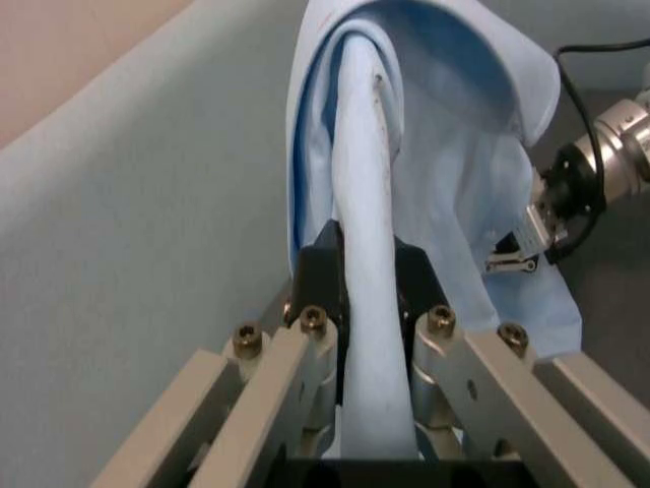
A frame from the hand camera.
viewer distance to the point at (103,439) (millimetres)	480
the point at (49,333)–the point at (137,235) distance (millimetres)	135
the point at (24,355)–the point at (22,69) distance (millimetres)	277
camera depth of the point at (214,259) (millimetres)	559
distance from camera to the point at (361,150) (millimetres)	123
measured depth of the point at (137,235) (millimetres)	461
distance from camera to the point at (49,333) (millimetres)	406
distance camera to the point at (22,69) (millimetres)	430
